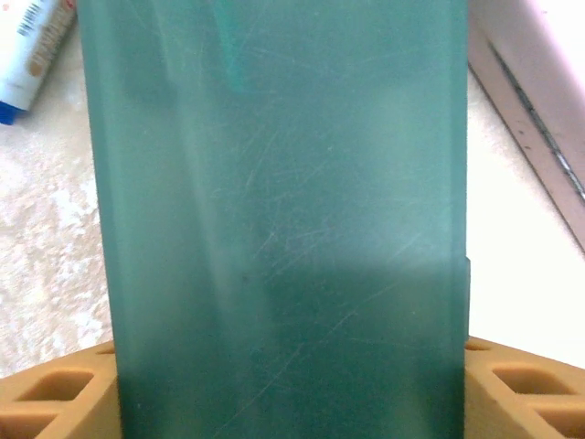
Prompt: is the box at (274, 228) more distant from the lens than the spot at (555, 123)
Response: No.

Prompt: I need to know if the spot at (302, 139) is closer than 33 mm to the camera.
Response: No.

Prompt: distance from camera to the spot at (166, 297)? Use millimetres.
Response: 62

